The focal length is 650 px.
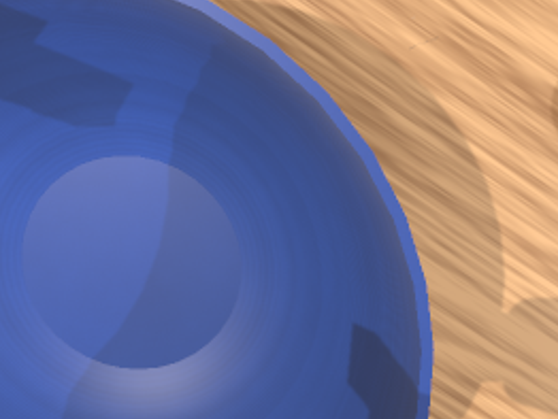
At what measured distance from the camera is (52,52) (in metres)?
0.20

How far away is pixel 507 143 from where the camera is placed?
8.59 inches

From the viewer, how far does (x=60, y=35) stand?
0.19 metres

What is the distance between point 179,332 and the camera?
24.4cm

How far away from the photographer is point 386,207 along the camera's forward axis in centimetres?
15.2
